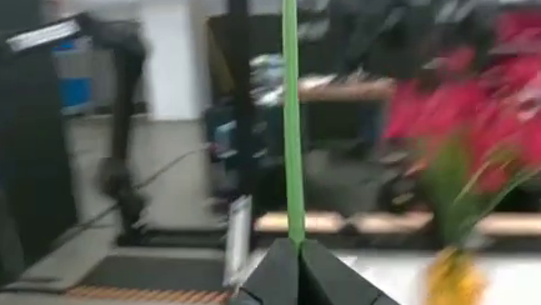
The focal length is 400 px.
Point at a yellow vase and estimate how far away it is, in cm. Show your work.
Location: (455, 283)
Endpoints: (426, 284), (480, 300)
Size in the image = √((480 - 426)² + (300 - 284)²) = 56 px
Real size ≈ 6.7 cm
Distance = focal length × real size / size in the image = 400 × 6.7 / 56 = 47.9 cm
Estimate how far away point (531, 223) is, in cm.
80.1
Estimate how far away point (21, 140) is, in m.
2.445
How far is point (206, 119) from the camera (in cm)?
279.1
